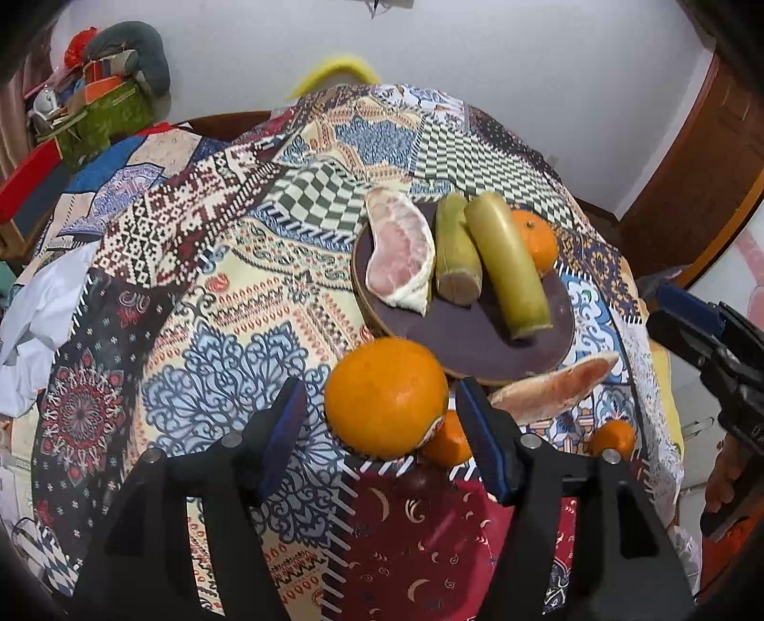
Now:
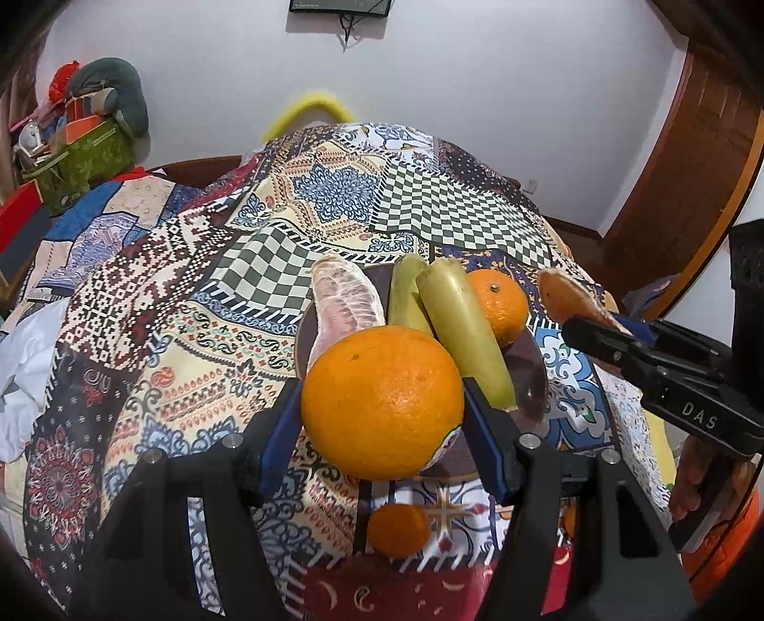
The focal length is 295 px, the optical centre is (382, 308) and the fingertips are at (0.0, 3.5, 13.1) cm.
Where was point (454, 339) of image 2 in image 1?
[498, 260]
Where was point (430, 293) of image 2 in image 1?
[477, 221]
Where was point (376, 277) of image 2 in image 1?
[422, 210]
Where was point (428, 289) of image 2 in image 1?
[475, 217]
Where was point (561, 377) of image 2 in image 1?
[584, 318]
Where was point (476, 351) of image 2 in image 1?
[517, 272]
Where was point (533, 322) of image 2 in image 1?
[558, 267]
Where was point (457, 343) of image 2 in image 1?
[501, 264]
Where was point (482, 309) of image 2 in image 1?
[523, 239]
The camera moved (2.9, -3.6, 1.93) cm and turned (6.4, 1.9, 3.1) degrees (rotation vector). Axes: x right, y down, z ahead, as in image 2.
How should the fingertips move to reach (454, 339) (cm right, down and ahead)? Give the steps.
In image 1: (498, 260)
Lens distortion: too large to triangulate
Estimated depth ≈ 17.9 cm
Right of the camera = (x - centre x) · depth / focal length = (454 - 382) · 17.9 / 295 = 4.4 cm
Down from the camera = (y - centre y) · depth / focal length = (339 - 308) · 17.9 / 295 = 1.9 cm
Offset = (right, down, depth) - fingertips = (4.4, 1.9, 17.9) - (0.0, 3.5, 13.1) = (4.4, -1.6, 4.8) cm
Between the fingers? no
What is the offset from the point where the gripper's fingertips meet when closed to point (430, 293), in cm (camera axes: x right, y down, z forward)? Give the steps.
In image 1: (477, 221)
Lens distortion: too large to triangulate
Estimated depth ≈ 19.1 cm
Right of the camera = (x - centre x) · depth / focal length = (430 - 382) · 19.1 / 295 = 3.1 cm
Down from the camera = (y - centre y) · depth / focal length = (293 - 308) · 19.1 / 295 = -1.0 cm
Offset = (right, down, depth) - fingertips = (3.1, -1.0, 19.1) - (0.0, 3.5, 13.1) = (3.1, -4.5, 6.0) cm
Between the fingers? no
